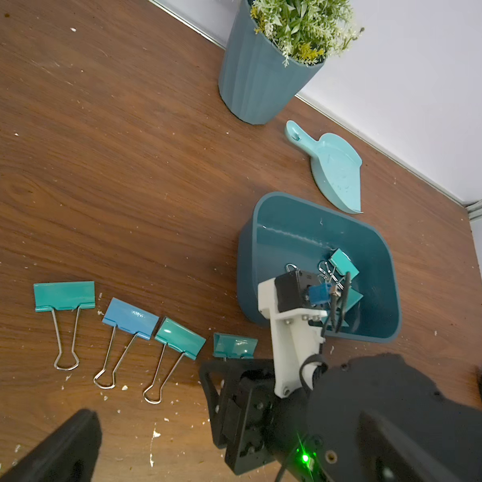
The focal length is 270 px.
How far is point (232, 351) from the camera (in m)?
0.325
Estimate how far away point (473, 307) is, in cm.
63.0
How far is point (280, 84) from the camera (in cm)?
38.3
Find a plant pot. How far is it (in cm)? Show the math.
Position in the image: (260, 84)
Opposite edges: (227, 45), (290, 99)
Span in the image = sqrt((290 - 227)^2 + (99 - 45)^2) = 83 px
True span: about 11.5 cm
Distance = focal length * true span / span in the image = 270 * 11.5 / 83 = 37.4 cm
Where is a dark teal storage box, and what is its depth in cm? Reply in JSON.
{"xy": [294, 231], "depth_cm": 42.8}
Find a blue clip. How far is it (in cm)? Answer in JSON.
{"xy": [123, 317], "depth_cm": 28.0}
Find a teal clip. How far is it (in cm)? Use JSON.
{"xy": [174, 335], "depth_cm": 29.7}
